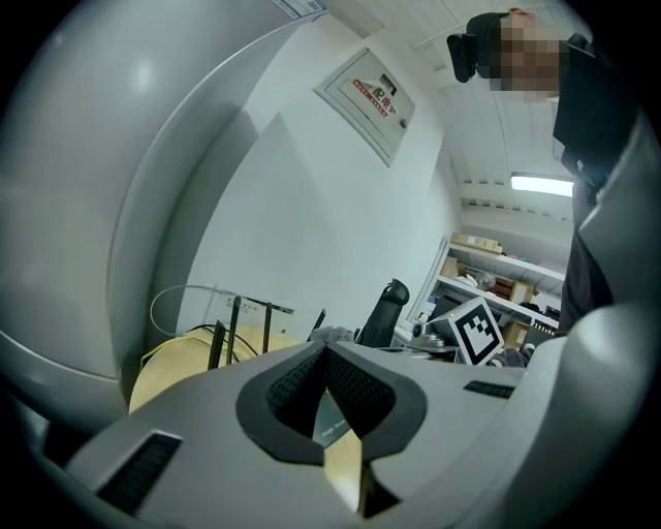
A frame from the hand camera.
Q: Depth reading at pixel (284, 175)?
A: 0.476 metres.
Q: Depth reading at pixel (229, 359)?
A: 0.219 metres.
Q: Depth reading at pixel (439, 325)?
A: 0.156 metres.
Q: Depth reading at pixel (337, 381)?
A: 0.083 metres.
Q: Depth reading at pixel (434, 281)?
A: 1.789 metres.
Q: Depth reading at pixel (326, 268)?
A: 0.672 metres.
